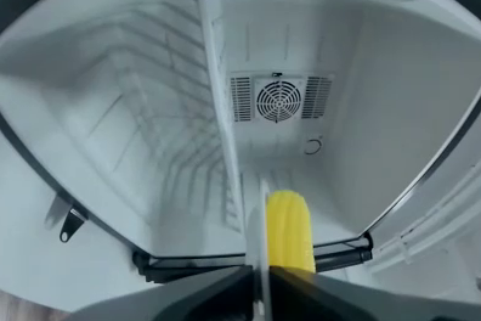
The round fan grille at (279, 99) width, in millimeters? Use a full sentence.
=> To grasp the round fan grille at (279, 99), the gripper must open about 78 mm.
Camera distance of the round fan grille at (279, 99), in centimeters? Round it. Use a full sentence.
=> From the lens, the round fan grille at (279, 99) is about 31 cm away.
